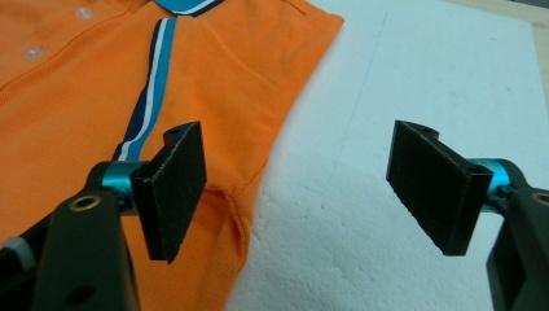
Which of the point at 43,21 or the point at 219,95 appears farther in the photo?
the point at 43,21

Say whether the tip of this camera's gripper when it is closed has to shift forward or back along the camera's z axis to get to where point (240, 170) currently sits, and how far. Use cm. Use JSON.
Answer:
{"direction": "forward", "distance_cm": 2.7}

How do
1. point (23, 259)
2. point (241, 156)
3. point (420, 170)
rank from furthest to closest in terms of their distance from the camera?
point (241, 156) → point (420, 170) → point (23, 259)

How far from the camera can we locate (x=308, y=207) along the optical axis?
0.145m

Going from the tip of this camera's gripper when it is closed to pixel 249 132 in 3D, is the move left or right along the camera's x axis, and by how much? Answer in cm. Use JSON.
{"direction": "left", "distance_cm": 2.3}

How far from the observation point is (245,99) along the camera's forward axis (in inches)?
6.85

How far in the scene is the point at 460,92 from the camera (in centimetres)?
19.9

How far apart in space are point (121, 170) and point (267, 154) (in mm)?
80

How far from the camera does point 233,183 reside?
13.1 centimetres

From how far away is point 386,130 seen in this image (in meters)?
0.177

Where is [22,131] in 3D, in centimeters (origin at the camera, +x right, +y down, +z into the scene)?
(-14.7, -1.4, 16.3)

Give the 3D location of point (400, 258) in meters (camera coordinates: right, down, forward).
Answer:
(0.060, 0.049, 0.132)

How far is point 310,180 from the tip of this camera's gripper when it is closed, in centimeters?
4.4

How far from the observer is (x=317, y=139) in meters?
0.171

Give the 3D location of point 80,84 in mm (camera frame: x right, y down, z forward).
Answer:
(-126, -46, 183)

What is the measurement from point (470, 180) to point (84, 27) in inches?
10.01

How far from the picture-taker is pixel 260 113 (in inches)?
6.53

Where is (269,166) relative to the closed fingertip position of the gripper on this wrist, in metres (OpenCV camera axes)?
(-0.011, 0.000, 0.046)

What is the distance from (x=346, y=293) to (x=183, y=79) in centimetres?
15.4

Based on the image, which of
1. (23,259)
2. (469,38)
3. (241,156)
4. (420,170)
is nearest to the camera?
(23,259)

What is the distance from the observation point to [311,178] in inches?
6.09

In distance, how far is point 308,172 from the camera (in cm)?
15.7

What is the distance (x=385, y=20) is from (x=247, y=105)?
16.6 cm

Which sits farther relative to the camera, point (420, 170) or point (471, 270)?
point (471, 270)

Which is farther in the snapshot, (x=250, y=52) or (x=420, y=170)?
(x=250, y=52)

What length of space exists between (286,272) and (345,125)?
96 mm
